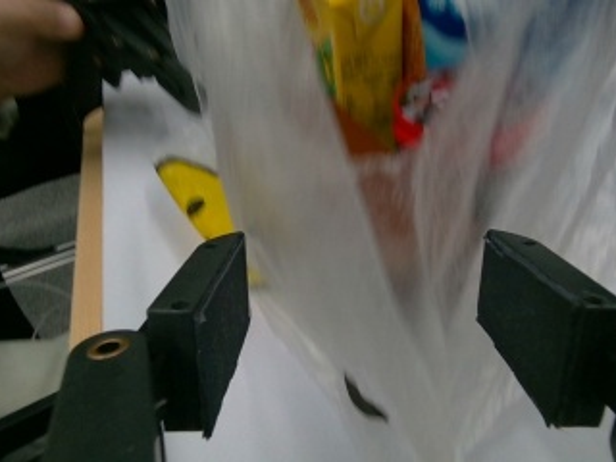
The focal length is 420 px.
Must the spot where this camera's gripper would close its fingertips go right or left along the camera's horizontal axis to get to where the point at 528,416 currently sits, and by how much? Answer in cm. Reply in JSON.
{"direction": "right", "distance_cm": 6.9}

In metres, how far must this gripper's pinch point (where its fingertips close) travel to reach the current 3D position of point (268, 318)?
0.104

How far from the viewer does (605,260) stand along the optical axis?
0.194m

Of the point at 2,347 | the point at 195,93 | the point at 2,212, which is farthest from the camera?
the point at 2,212

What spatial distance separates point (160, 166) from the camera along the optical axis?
24.7 cm

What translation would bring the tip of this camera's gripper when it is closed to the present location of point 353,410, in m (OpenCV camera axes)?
(0.004, 0.066, 0.055)

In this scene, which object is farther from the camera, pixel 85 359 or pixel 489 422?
pixel 489 422

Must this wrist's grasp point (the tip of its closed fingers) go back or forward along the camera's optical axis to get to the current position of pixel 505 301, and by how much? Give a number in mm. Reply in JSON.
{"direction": "back", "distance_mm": 25}

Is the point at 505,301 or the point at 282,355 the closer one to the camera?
the point at 505,301

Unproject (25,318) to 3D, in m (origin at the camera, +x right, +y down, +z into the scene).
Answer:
(-0.291, 0.091, 0.445)

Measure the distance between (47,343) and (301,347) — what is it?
0.756 ft

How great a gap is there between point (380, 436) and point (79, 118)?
0.384 metres

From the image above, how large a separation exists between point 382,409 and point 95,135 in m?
0.344

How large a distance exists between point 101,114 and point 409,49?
1.001 ft

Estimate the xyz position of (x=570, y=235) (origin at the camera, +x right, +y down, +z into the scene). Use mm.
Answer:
(132, 2, 202)

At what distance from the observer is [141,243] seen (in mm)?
259

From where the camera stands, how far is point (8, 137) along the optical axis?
36.0cm

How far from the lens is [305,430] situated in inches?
6.46

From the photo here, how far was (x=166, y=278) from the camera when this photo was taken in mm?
234

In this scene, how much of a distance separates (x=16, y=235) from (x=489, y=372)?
5.324ft

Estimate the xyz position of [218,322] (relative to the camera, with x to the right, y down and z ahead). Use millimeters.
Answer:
(-16, 17, 78)

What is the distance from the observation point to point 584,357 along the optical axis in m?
0.066

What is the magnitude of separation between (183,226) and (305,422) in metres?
0.146

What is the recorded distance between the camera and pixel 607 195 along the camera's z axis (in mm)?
217

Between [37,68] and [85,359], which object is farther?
[37,68]

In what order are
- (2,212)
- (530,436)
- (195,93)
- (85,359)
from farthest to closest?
1. (2,212)
2. (195,93)
3. (530,436)
4. (85,359)

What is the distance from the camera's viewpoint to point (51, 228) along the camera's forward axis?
1.423 meters
